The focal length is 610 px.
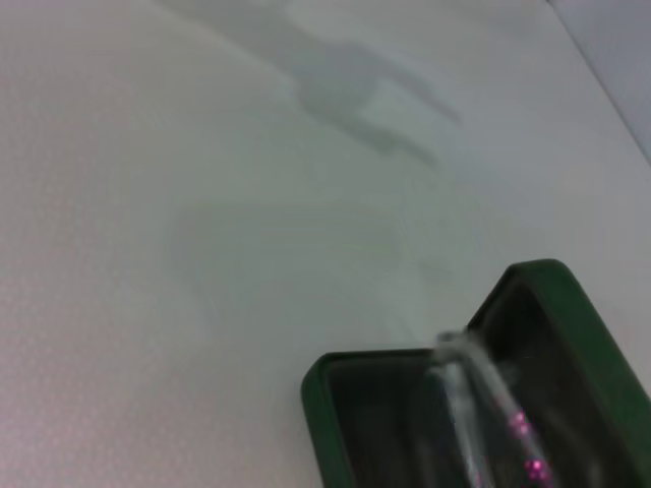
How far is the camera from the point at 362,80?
1.255 ft

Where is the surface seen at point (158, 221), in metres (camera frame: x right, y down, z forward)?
(-0.069, -0.010, 0.245)

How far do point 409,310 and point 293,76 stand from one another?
156mm

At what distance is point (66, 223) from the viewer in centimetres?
22.6

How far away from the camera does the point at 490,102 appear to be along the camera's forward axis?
1.451 feet

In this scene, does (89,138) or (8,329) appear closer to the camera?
(8,329)

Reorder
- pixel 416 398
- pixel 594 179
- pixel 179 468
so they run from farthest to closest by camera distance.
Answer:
pixel 594 179 > pixel 416 398 > pixel 179 468

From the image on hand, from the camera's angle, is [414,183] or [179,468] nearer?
[179,468]

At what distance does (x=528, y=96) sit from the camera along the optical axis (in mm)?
476

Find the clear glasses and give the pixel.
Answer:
(470, 390)

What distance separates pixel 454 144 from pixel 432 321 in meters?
0.146

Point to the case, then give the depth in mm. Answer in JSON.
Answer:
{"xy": [336, 408], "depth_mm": 225}

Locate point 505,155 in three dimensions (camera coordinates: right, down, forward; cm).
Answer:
(11.3, -5.9, 40.4)

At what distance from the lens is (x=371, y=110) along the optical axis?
0.366 m

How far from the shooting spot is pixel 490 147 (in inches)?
15.79

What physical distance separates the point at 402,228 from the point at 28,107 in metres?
0.175

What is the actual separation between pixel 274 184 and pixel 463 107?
187 millimetres

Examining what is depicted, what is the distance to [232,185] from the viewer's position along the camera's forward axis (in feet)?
0.905

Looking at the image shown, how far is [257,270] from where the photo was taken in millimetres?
252
